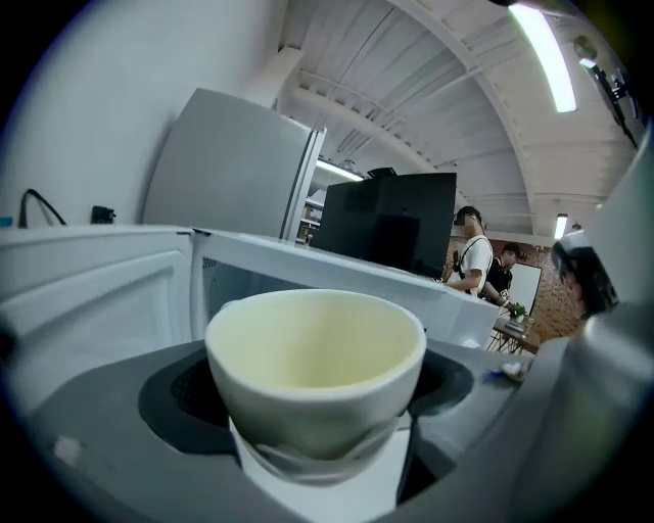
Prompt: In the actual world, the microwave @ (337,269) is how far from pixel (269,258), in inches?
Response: 2.9

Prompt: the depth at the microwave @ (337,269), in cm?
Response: 15.9

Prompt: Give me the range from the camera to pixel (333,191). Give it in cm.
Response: 156.5

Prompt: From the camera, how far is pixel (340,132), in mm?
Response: 2169

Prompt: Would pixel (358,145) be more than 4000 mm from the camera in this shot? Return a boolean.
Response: False

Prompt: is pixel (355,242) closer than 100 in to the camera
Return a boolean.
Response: True

